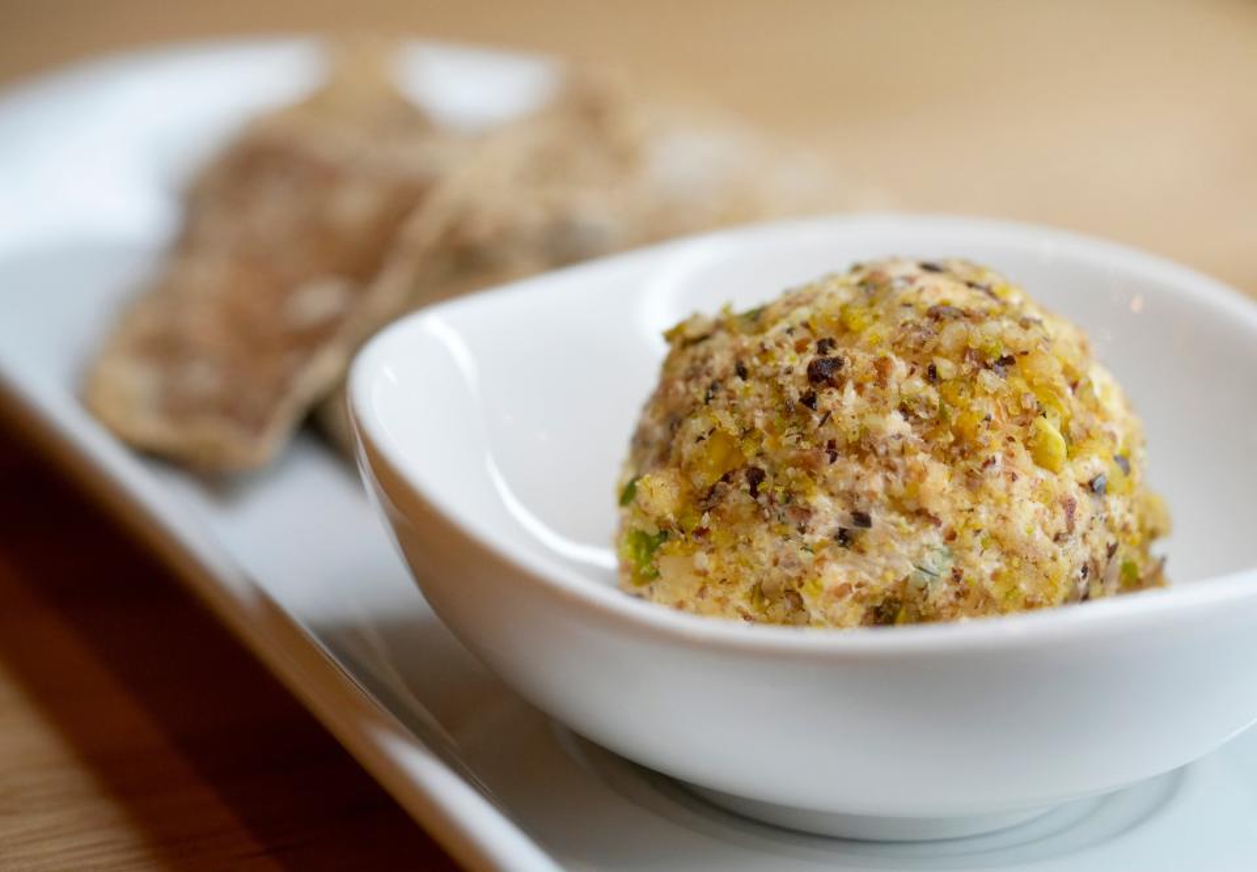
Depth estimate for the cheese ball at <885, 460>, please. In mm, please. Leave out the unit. 256
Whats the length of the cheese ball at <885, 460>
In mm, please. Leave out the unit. 57
